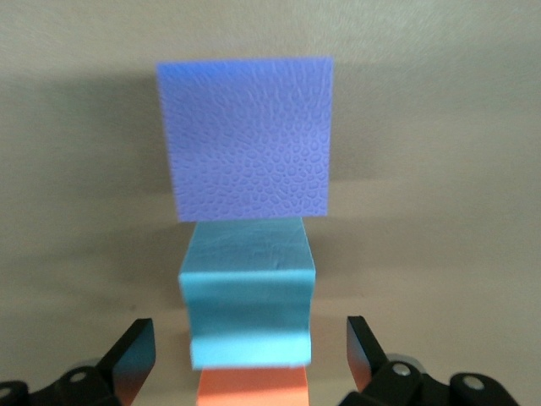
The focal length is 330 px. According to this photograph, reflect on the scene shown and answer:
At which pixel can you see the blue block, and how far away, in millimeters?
(248, 291), 131 millimeters

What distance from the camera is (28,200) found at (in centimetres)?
19.2

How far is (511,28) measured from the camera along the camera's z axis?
0.16 metres

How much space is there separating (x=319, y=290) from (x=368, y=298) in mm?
36

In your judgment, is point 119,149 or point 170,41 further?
point 119,149

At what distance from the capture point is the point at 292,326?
0.14 meters

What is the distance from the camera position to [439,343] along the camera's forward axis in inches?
9.84

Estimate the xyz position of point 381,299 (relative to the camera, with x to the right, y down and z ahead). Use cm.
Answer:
(7.7, 6.8, 23.1)

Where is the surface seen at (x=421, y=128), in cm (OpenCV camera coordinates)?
(8.3, -4.3, 18.2)

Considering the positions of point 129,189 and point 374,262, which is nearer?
point 129,189

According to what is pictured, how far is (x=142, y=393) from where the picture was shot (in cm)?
26.1

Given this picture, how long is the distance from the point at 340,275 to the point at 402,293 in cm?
4.9

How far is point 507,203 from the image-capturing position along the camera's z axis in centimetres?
20.3

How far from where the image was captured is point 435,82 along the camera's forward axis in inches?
6.79

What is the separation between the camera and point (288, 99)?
0.11 m

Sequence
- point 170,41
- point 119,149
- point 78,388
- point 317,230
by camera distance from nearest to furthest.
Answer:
point 78,388 → point 170,41 → point 119,149 → point 317,230

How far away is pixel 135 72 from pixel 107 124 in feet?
0.11

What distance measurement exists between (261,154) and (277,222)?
0.04 meters
